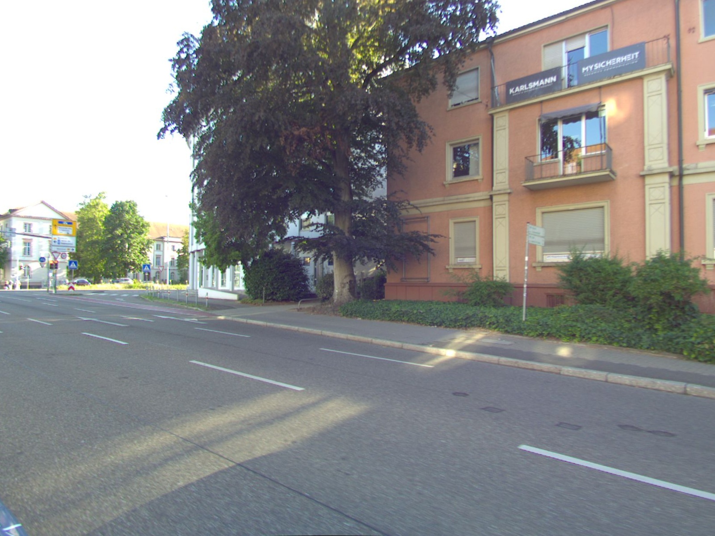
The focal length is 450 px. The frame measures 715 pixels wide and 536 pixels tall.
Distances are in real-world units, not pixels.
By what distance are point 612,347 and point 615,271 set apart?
327cm

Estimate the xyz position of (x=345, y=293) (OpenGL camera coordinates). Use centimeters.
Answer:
(-53, -104, -1913)

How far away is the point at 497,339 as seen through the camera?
39.3ft

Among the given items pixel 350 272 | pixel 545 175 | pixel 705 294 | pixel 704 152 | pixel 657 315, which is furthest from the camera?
pixel 350 272

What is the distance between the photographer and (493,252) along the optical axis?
61.6 ft

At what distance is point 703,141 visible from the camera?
14.7m

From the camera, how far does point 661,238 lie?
14767mm

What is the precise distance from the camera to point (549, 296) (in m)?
17.0

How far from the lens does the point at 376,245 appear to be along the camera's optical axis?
16.5 m

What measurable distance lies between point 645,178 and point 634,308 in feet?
17.4

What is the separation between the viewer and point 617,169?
1563 centimetres

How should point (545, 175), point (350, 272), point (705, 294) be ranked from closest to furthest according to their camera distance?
point (705, 294) < point (545, 175) < point (350, 272)

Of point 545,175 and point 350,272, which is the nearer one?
point 545,175

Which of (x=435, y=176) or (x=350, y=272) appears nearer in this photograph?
(x=350, y=272)

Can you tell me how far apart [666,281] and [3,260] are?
9317cm

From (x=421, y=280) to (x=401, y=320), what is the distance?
17.5 ft

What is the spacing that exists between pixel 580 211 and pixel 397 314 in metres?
7.43

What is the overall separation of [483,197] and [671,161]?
6294 mm

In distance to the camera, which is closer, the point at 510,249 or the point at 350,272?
the point at 510,249

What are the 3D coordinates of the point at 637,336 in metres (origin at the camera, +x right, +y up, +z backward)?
(6.15, -1.46, -10.25)

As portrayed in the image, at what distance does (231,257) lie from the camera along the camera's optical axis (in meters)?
25.6

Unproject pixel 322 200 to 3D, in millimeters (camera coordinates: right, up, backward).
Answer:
(-1307, 2431, -16472)

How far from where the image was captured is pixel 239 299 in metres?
32.4
